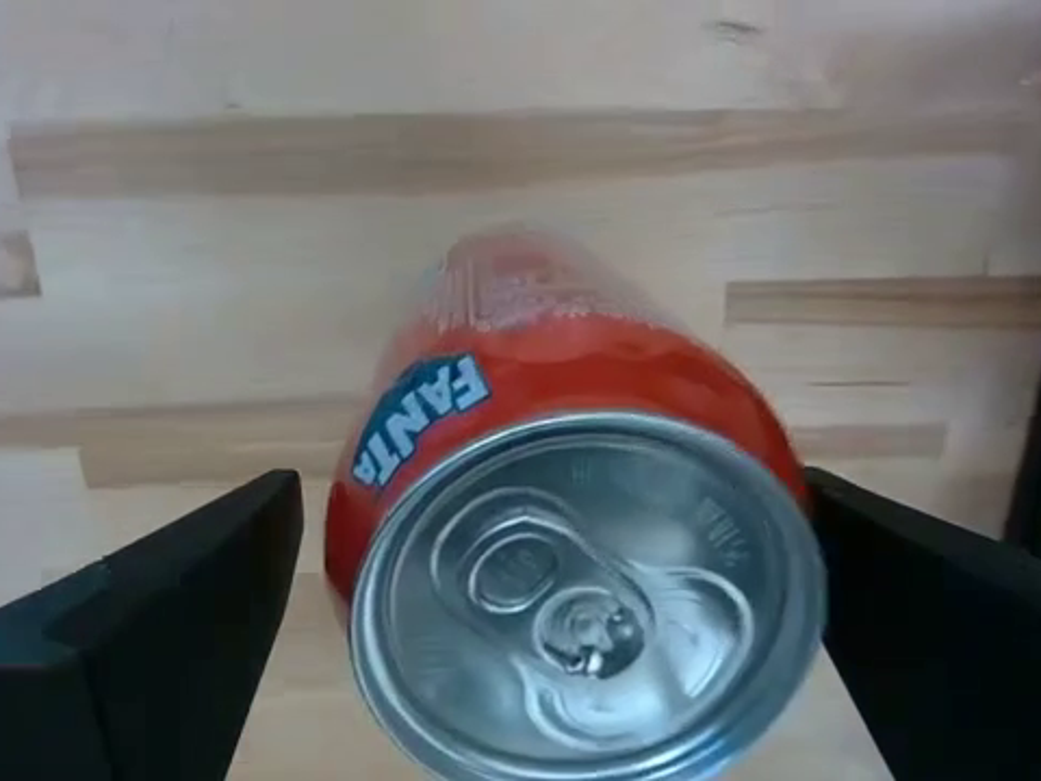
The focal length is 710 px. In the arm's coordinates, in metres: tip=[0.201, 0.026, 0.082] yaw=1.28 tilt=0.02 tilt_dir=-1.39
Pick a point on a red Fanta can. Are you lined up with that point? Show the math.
Red Fanta can: at (571, 575)
Going straight down, the gripper lands at: (555, 506)
Error right in the picture ≈ 0.000 m
Error up in the picture ≈ 0.005 m (measured in the arm's xy plane; from this camera angle, the point appears below the landing spot)
Picture right, in the arm's axes = (cos(yaw), sin(yaw)) = (cos(1.28), sin(1.28)) = (0.287, 0.958)
Picture up, in the arm's axes = (-sin(yaw), cos(yaw)) = (-0.958, 0.287)
Move = error right * picture right + error up * picture up = 0.000 * (0.287, 0.958) + 0.005 * (-0.958, 0.287) = (-0.005, 0.001) m
Goal = tip + move = (0.201, 0.026) + (-0.005, 0.001) = (0.196, 0.027) m
Length of the move = sqrt((-0.005)^2 + 0.001^2) = 0.005 m
Lined up (within 0.02 m)? 0.005 < 0.02, so yes
